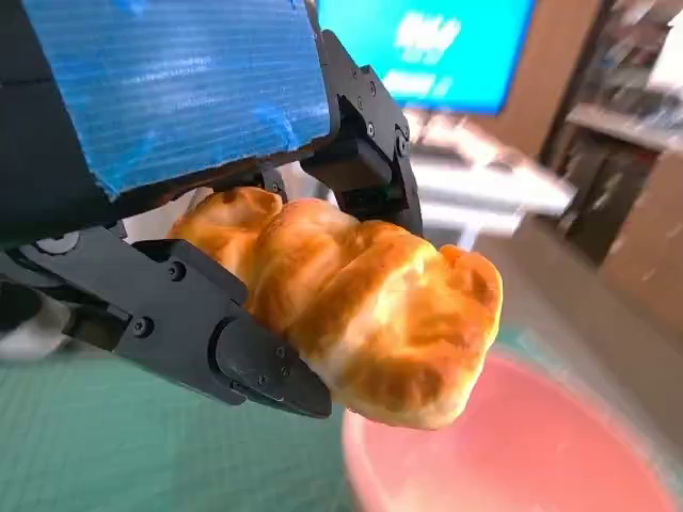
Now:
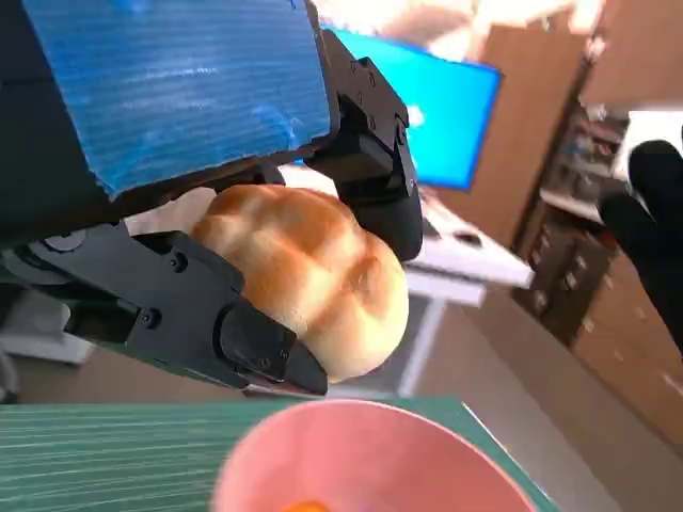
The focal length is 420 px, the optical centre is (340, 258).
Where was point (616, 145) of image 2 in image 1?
[656, 50]
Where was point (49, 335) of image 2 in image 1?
hidden
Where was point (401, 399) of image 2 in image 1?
hidden
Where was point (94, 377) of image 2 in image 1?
hidden
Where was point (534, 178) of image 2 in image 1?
[561, 95]
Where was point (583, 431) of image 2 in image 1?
[610, 350]
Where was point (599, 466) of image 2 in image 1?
[626, 381]
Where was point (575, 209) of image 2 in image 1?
[604, 129]
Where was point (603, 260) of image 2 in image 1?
[635, 179]
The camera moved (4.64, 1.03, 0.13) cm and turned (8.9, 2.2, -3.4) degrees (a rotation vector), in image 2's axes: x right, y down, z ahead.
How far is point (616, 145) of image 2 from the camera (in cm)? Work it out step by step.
Match in image 1: (656, 50)
Lens distortion: small
Corrected for the turn = (656, 50) rotated by (-8.9, -2.2, 3.4) degrees = (623, 147)
Shift in x = 623 − 616 = 7 px, too small to triangulate
Estimated depth ≈ 257.1 cm
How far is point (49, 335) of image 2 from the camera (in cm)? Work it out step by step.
Match in image 1: hidden, so can't triangulate
Estimated depth ≈ 139.2 cm
